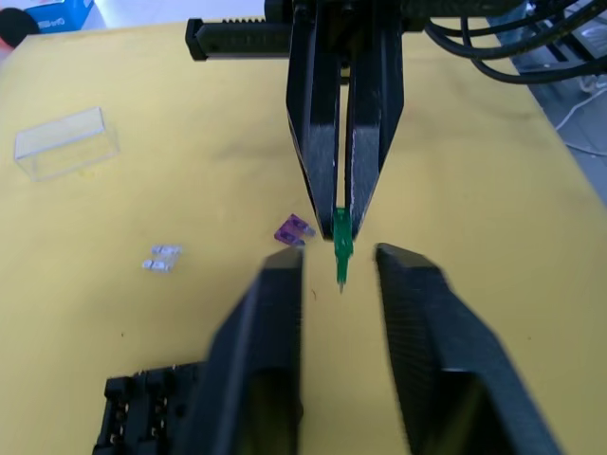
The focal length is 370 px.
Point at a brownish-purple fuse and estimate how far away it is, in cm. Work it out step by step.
Position in the image: (293, 230)
Edges: (282, 223), (305, 242)
Span in the image = √((305 − 282)² + (242 − 223)²) = 30 px
True span ≈ 1.8 cm
Depth = focal length × true span / span in the image = 370 × 1.8 / 30 = 22.2 cm
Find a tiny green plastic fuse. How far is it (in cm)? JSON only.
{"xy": [341, 248], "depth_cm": 10.1}
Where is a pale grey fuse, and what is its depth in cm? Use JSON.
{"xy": [159, 259], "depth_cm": 21.8}
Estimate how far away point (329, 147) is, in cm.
10.2
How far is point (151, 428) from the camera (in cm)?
13.6
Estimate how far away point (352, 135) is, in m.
0.103
